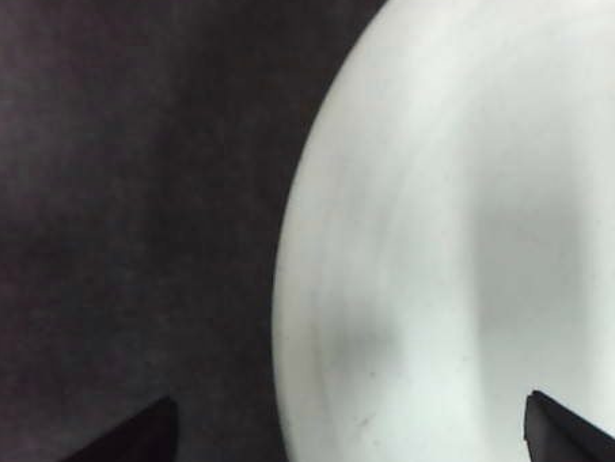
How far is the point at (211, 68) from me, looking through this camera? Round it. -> 0.15 metres or so.
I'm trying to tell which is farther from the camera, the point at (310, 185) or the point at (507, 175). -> I'd go with the point at (507, 175).
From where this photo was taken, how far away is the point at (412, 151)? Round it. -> It's 0.14 metres away.
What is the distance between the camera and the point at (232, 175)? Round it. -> 0.15 metres, roughly.
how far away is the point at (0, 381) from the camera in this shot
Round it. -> The depth is 0.14 metres.
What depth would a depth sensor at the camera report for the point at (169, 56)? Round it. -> About 0.15 metres.
